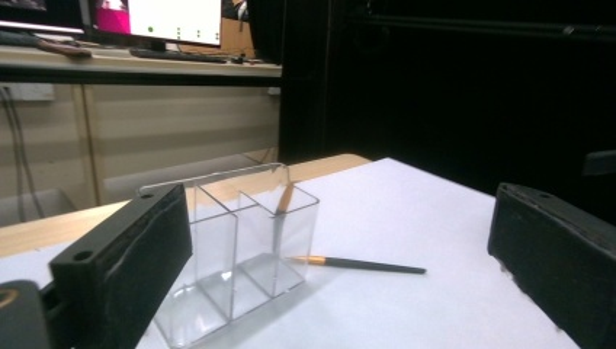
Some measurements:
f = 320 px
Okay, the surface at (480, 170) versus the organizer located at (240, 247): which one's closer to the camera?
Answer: Pretty sure it's the organizer located at (240, 247).
